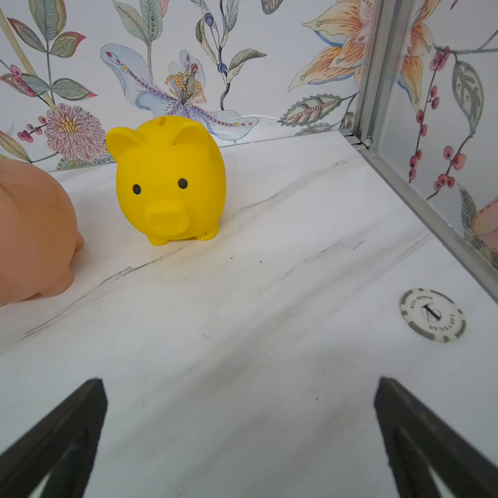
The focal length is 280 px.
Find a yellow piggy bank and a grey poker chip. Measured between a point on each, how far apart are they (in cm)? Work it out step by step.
Yellow piggy bank: at (171, 168), depth ≈ 21.7 cm
Grey poker chip: at (434, 315), depth ≈ 20.3 cm
Offset in the image plane ≈ 22.1 cm
Depth offset = 21.7 − 20.3 = 1.4 cm
Straight-line distance = √(offset in the image plane² + depth offset²) = √(22.1² + 1.4²) = 22.1 cm
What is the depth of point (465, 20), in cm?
29.1
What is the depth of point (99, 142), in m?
0.45
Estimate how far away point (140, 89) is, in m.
0.42
